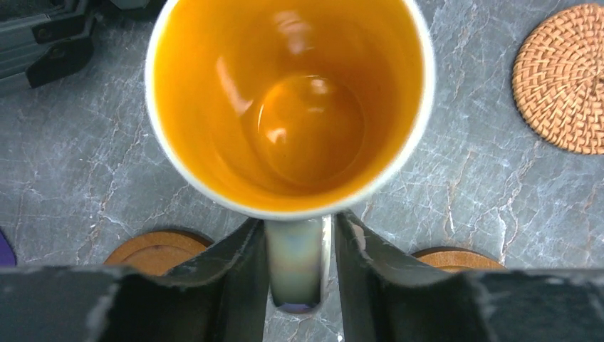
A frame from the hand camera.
Prompt: Is the woven coaster located at [558, 65] leftwards compared to the claw?
Response: no

Prompt: The wooden coaster located at [158, 249] closer than 7.8 centimeters to the fingertips?
Response: no

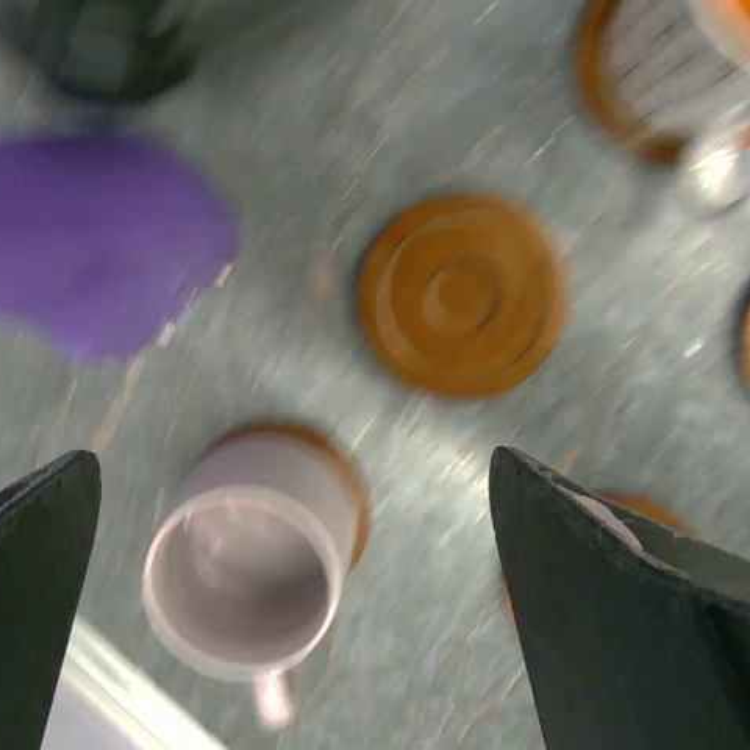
Prompt: Is the white cup located at [258, 539] leftwards compared to the claw?
Response: yes

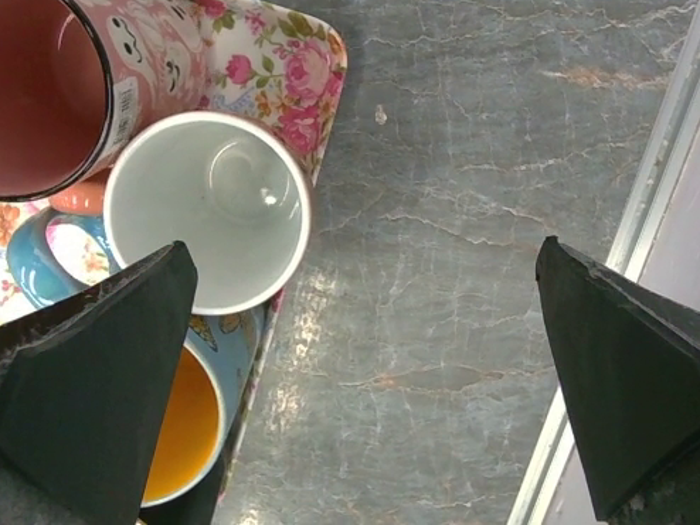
Prompt: Is the blue butterfly-printed ceramic mug leftwards compared to the claw?
Response: yes

